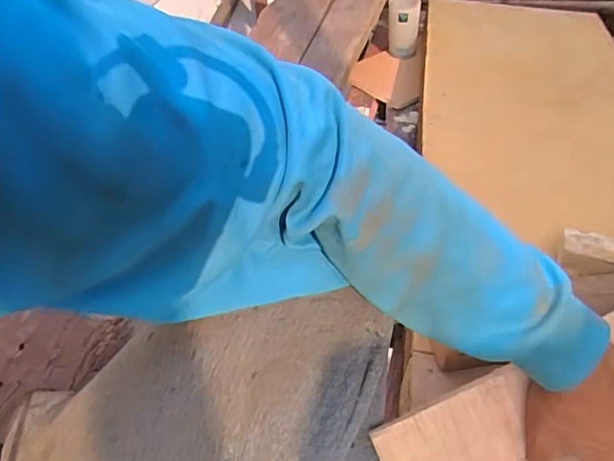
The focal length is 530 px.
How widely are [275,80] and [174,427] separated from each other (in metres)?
0.208

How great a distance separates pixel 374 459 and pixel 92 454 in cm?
20.1

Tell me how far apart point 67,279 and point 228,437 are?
5.30 inches

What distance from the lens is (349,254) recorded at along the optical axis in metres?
0.287

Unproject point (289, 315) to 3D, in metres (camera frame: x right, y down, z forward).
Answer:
(-0.010, 0.050, 0.309)

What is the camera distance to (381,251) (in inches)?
11.15

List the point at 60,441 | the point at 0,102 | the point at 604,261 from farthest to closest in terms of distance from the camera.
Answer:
the point at 604,261 > the point at 60,441 > the point at 0,102

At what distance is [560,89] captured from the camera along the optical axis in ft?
3.147

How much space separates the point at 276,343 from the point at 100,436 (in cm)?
13.3

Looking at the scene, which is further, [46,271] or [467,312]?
[467,312]

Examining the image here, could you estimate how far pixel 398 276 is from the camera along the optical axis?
29.7cm

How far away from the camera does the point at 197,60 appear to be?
227mm

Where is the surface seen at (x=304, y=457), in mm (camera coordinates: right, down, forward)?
(-1, 143, 332)

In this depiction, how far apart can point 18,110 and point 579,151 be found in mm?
748

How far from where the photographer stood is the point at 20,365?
64.3cm

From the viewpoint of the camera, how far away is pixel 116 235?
0.229 m

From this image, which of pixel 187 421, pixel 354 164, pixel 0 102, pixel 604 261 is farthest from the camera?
pixel 604 261

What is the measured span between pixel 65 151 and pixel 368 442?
1.028 feet

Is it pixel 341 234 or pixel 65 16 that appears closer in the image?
pixel 65 16

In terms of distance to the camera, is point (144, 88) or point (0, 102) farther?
point (144, 88)

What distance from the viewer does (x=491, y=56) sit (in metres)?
1.009

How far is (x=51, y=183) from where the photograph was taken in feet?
0.670

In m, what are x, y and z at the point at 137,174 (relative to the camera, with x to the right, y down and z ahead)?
(-0.069, -0.023, 0.220)
